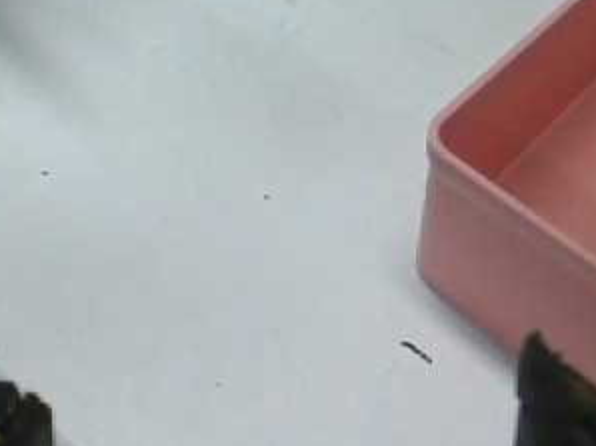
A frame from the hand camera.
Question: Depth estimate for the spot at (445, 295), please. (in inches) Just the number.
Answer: 17.5

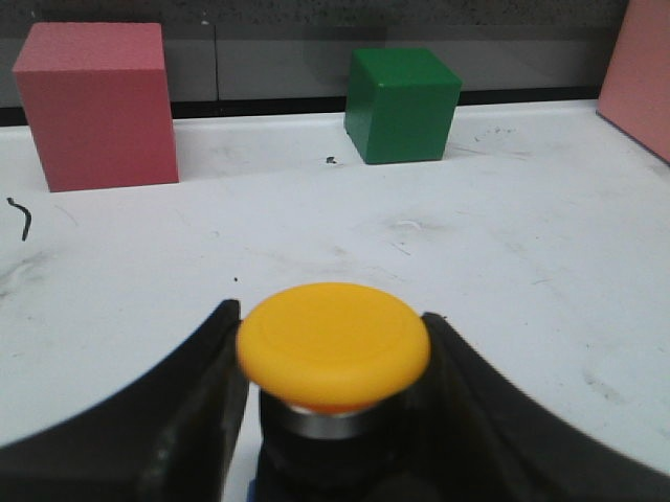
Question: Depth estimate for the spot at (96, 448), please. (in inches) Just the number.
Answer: 2.5

